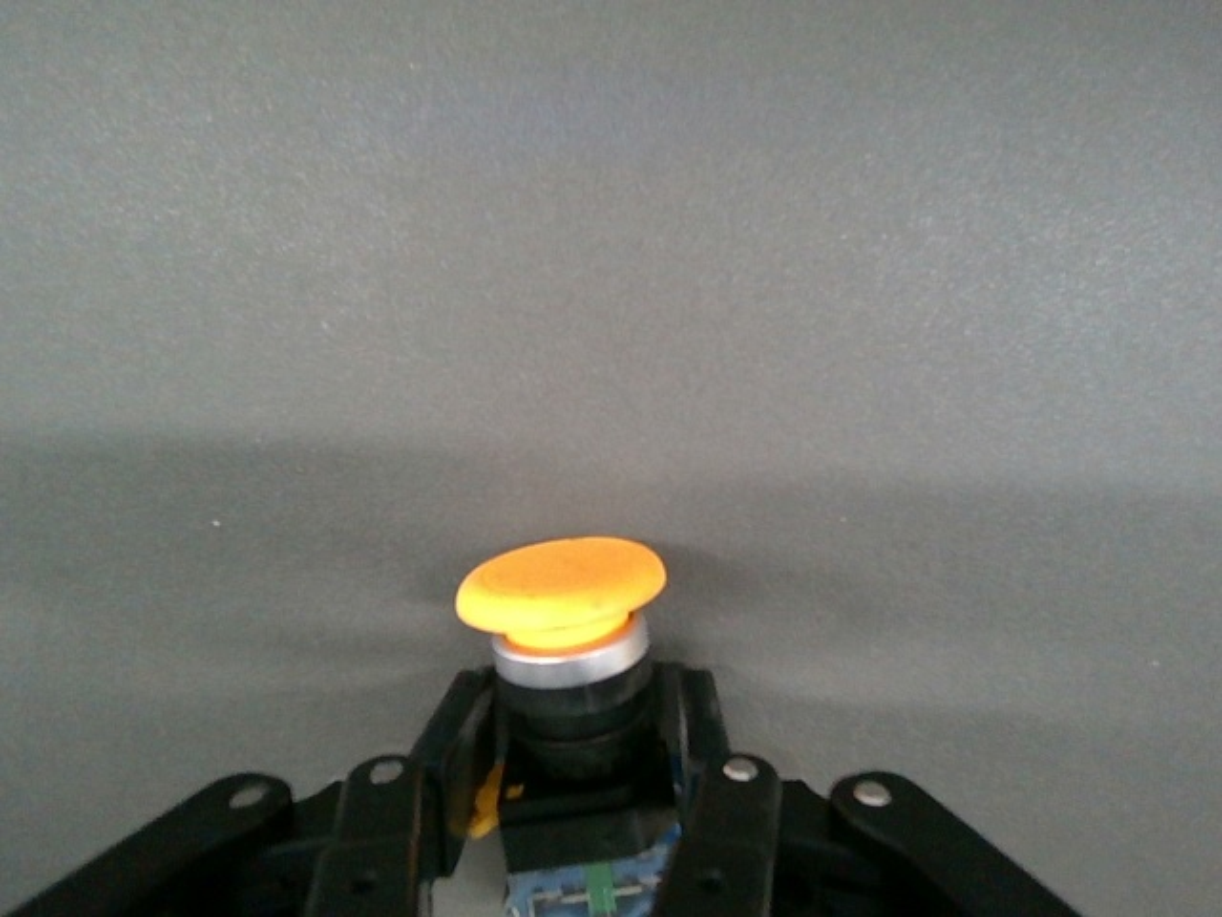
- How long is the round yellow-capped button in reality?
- around 0.039 m
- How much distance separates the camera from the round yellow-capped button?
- That's 0.133 m.
